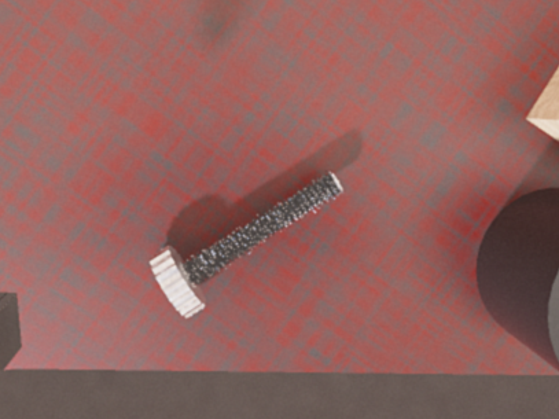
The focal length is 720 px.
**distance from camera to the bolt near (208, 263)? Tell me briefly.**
The camera is separated from the bolt near (208, 263) by 192 mm.

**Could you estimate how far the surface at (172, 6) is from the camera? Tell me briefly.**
The distance from the camera to the surface at (172, 6) is 193 mm.

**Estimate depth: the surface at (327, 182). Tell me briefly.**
The camera is separated from the surface at (327, 182) by 192 mm.

